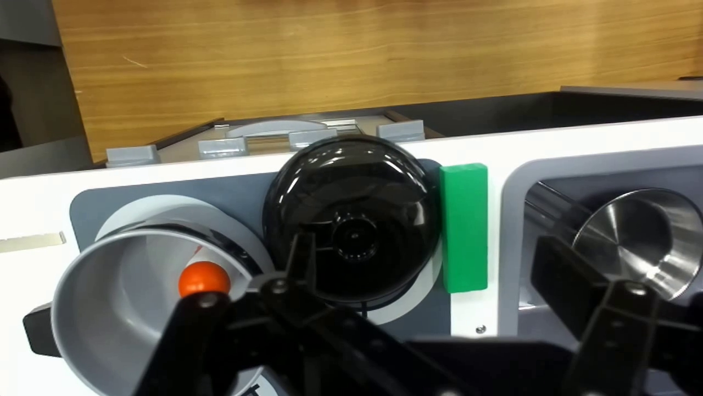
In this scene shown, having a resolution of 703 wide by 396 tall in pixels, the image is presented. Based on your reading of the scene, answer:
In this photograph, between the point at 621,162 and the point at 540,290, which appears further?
the point at 621,162

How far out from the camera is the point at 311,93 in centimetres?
75.2

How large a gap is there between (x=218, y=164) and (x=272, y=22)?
53.2 centimetres

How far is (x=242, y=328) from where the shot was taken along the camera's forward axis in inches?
4.34

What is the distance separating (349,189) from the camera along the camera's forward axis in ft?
0.86

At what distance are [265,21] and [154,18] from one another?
0.19m

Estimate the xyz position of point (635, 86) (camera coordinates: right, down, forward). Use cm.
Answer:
(41.5, -16.6, 58.9)

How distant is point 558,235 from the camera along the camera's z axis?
36.3 cm

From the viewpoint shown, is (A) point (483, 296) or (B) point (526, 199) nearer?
(A) point (483, 296)

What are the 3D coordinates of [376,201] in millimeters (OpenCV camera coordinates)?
(17, 1, 267)

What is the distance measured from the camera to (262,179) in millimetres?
271

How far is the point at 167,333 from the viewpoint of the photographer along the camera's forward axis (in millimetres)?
95

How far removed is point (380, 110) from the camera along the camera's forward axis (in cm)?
72.5

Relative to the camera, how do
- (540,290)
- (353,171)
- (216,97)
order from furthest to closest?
(216,97) → (353,171) → (540,290)

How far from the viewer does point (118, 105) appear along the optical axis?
741 millimetres

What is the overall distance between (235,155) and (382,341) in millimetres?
238

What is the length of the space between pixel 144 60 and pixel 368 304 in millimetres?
652
